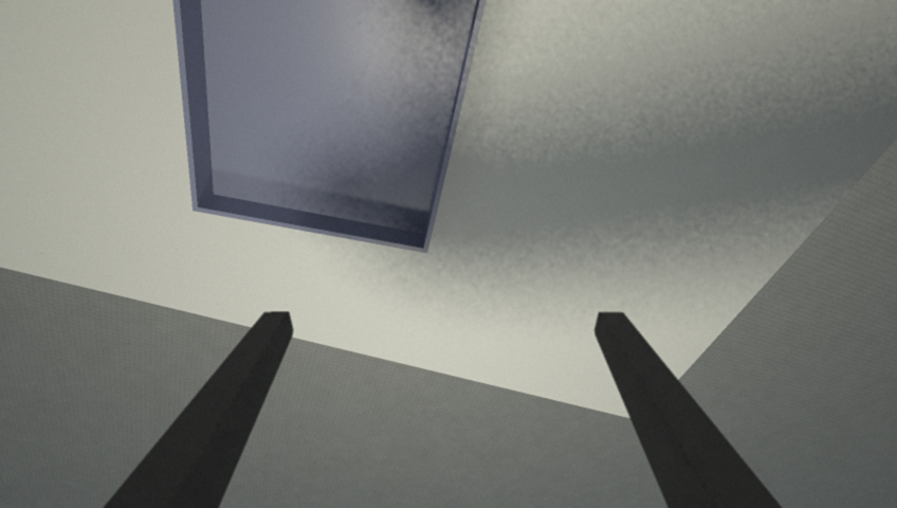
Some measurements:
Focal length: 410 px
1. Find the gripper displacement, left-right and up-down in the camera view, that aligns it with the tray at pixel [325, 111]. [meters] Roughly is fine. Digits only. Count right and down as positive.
(-0.07, -0.03)
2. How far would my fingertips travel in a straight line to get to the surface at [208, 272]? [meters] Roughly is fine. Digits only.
0.27
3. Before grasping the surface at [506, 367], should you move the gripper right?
yes
